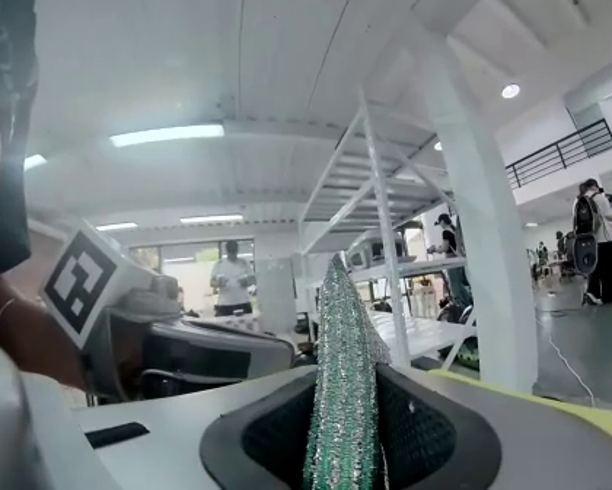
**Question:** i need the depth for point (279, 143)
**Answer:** Seen from the camera, point (279, 143) lies at a depth of 116.3in.

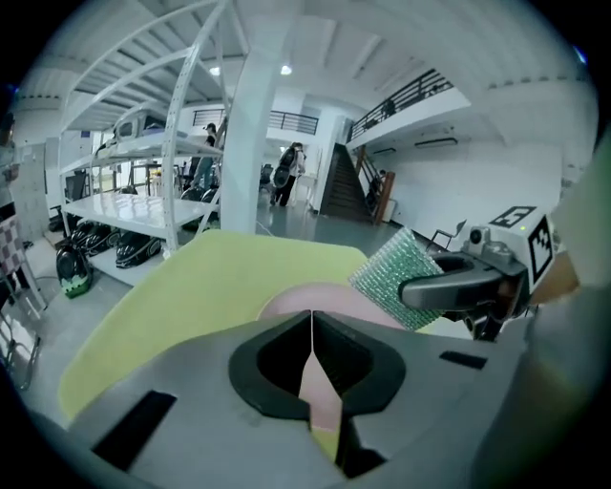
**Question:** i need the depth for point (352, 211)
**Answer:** Seen from the camera, point (352, 211) lies at a depth of 132.0in.

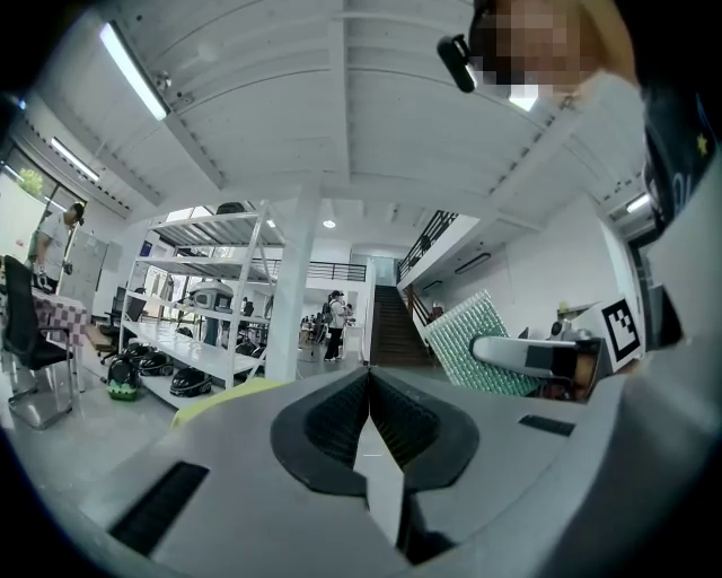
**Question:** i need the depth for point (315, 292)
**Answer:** Seen from the camera, point (315, 292) lies at a depth of 294.4in.

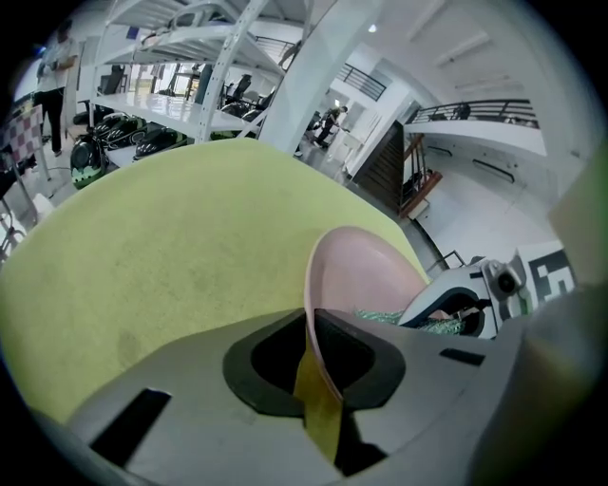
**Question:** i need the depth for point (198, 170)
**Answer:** Seen from the camera, point (198, 170) lies at a depth of 6.9in.

